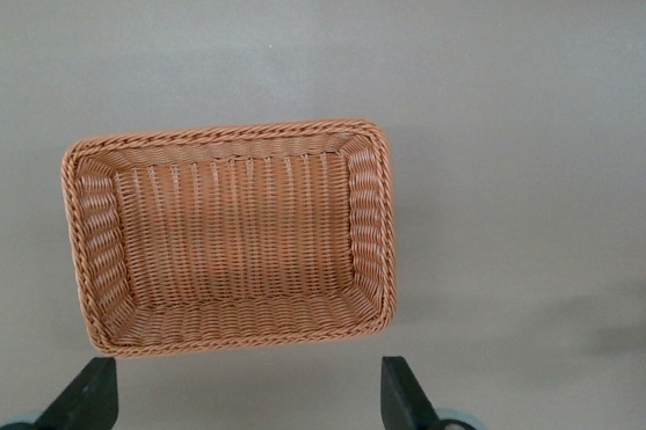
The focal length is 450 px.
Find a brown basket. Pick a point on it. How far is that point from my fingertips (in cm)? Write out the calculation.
Where the fingertips would meet: at (250, 367), depth ≈ 16.4 cm
Brown basket: at (222, 238), depth ≈ 53.6 cm
Forward = object depth − fingertip depth = 53.6 − 16.4 = 37.2 cm
Right of the fingertips ≈ -5.7 cm
Down from the fingertips ≈ -1.4 cm
Distance = √(forward² + right² + down²) = √(37.2² + (-5.7)² + (-1.4)²) = 37.7 cm
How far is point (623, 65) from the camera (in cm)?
53.6
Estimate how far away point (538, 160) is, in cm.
54.8
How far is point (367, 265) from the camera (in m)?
0.524
